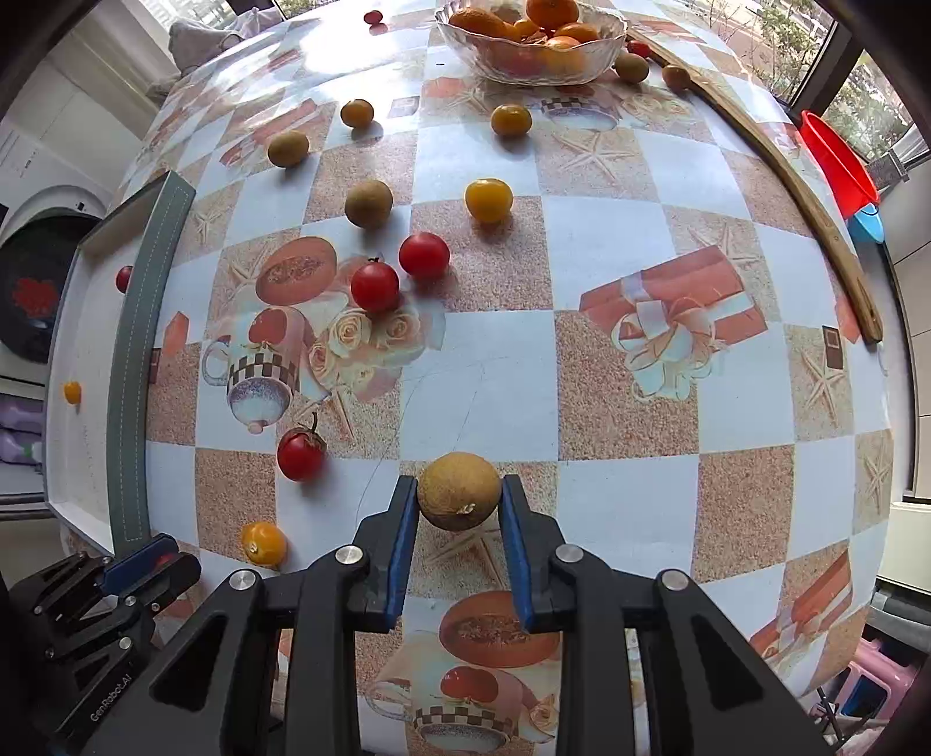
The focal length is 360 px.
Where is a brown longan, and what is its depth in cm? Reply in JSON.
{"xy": [459, 490], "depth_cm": 10.1}
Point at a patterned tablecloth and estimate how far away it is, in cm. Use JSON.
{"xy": [611, 279], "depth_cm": 14.4}
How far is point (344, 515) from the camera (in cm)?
15.0
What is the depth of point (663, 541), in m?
0.127
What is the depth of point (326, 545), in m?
0.149
